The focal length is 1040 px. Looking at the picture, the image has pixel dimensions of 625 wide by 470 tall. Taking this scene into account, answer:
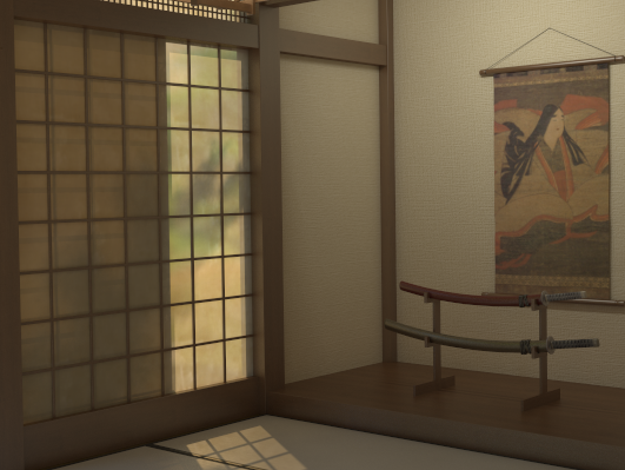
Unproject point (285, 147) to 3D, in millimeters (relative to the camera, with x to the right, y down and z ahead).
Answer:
(-174, -552, 6623)

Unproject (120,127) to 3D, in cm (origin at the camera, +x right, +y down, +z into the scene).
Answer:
(-103, -58, 556)

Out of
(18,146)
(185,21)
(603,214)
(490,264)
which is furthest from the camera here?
(490,264)

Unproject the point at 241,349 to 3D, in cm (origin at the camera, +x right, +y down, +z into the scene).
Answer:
(-43, 70, 636)

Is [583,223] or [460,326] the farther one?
[460,326]

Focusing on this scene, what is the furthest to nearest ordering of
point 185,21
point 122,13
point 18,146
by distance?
point 185,21
point 122,13
point 18,146

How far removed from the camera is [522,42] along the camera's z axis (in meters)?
6.82

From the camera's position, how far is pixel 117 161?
218 inches

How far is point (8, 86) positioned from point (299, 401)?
2.58 m

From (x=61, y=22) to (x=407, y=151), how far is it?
2979mm

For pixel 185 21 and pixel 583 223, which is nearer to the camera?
pixel 185 21

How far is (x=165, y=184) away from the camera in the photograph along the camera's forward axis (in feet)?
19.1

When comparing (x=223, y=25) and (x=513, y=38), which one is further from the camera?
(x=513, y=38)

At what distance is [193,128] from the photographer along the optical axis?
5989mm

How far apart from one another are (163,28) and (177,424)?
2.21 m

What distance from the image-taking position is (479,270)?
7078 millimetres

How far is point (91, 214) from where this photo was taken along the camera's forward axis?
5411mm

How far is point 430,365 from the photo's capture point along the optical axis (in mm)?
7334

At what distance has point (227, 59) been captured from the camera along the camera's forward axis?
6.22 metres

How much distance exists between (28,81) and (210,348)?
6.39ft

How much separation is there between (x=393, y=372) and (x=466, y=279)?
2.61 ft

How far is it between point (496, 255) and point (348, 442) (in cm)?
192

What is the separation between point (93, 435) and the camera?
5.39 meters
